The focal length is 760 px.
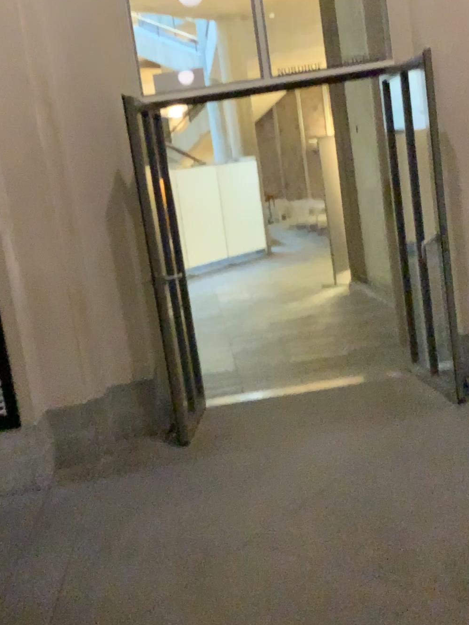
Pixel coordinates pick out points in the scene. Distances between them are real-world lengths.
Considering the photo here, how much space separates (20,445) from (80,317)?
0.82 m

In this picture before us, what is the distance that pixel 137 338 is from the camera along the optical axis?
16.1ft

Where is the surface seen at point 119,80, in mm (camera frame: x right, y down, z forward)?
(-751, -1509, 4873)

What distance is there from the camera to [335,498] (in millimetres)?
3741

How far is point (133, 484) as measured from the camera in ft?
14.0

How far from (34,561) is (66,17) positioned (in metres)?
3.10

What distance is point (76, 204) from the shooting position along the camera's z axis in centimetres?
459

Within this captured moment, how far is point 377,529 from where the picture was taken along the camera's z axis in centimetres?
336

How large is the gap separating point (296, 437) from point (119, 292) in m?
1.43

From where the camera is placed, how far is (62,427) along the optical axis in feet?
15.1

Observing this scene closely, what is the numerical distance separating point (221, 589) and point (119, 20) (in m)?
3.59

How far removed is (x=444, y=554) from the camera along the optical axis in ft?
10.1

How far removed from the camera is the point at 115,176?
4.89 meters

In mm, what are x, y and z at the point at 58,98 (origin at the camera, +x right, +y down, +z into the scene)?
(-1055, -1288, 4497)

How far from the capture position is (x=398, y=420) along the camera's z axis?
15.6ft

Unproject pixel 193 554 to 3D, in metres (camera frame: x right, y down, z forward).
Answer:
(-0.18, 1.06, 3.35)
